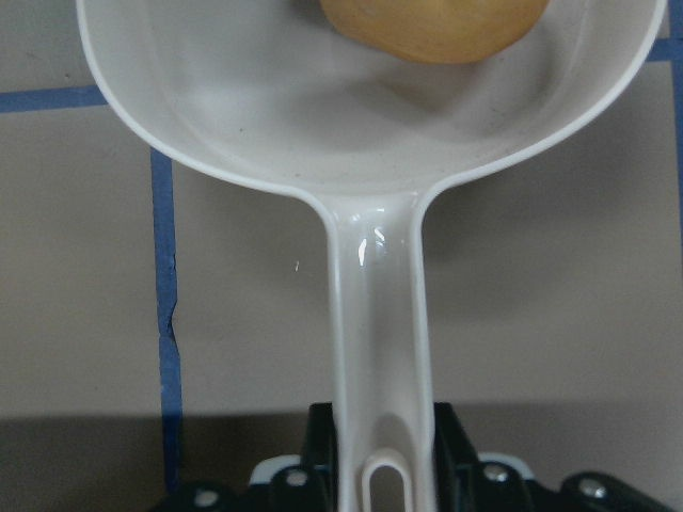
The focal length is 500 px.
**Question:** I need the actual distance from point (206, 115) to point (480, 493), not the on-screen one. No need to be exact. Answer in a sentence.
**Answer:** The vector from point (206, 115) to point (480, 493) has a length of 188 mm.

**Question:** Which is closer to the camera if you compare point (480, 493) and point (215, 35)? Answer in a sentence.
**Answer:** Of point (480, 493) and point (215, 35), the shallower in depth is point (480, 493).

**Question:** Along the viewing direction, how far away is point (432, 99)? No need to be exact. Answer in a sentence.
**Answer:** Point (432, 99) lies at roughly 221 mm from the camera.

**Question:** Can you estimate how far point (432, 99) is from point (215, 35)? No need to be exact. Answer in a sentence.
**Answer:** The Euclidean distance from point (215, 35) to point (432, 99) measures 104 mm.

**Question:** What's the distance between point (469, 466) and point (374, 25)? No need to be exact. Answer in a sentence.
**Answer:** Point (374, 25) lies at a distance from point (469, 466) of about 161 mm.

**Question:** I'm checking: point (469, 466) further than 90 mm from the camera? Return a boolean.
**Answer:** true

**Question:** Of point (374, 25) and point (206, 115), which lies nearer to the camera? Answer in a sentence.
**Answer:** Measured from the camera, the closer of point (374, 25) and point (206, 115) is point (374, 25).

